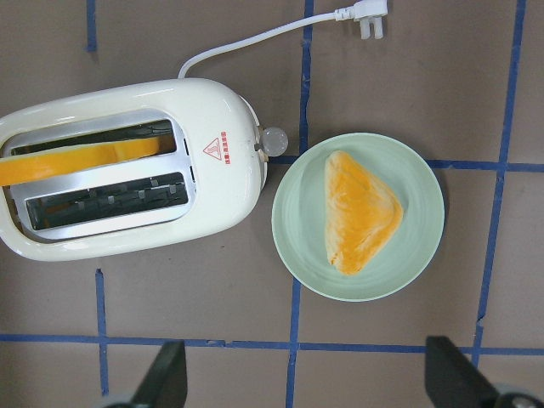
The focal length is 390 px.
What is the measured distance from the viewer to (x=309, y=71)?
44.9cm

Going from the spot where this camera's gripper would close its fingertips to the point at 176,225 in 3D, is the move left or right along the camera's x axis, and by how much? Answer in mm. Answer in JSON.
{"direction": "left", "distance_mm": 91}

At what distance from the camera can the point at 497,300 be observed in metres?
0.498

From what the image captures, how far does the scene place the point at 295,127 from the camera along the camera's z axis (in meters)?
0.459

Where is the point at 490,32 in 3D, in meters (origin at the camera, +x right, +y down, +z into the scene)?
(0.243, -0.192, 0.444)

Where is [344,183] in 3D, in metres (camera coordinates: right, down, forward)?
(0.074, -0.020, 0.429)

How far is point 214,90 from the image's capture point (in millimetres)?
303

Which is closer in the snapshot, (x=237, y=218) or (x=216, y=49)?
(x=237, y=218)

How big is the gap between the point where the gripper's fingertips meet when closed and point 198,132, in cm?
19.6

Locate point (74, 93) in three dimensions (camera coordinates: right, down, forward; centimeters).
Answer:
(-23.3, -12.5, 45.1)

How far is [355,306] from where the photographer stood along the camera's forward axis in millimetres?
498

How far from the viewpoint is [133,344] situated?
0.505 metres

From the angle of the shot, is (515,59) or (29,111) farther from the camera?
(515,59)

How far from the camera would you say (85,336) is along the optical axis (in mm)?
503

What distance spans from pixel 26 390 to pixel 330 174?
1.600 ft

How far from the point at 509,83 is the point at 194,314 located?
469 mm

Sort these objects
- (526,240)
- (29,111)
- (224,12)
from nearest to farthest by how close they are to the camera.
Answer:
(29,111), (224,12), (526,240)

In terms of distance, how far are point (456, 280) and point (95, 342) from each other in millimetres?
467

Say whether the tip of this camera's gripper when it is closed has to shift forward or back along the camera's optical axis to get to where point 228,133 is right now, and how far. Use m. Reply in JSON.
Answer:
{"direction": "forward", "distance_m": 0.143}

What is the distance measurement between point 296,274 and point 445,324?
211 mm

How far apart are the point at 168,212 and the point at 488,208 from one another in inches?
15.00

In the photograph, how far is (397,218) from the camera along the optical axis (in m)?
0.445

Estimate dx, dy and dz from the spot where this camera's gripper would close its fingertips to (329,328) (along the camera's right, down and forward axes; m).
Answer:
(0.056, 0.103, 0.343)

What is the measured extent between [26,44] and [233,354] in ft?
1.454

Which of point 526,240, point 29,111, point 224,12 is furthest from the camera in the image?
point 526,240

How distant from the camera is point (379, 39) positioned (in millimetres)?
443
